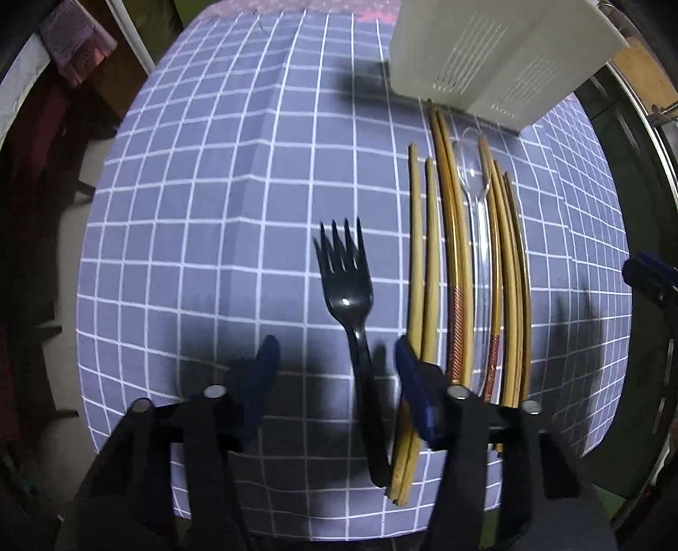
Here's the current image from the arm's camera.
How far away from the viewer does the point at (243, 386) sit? About 7.8cm from the camera.
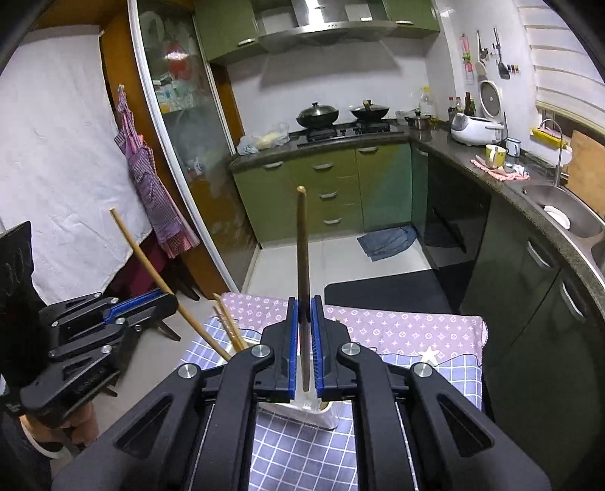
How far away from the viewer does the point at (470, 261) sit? About 87.7cm from the camera.
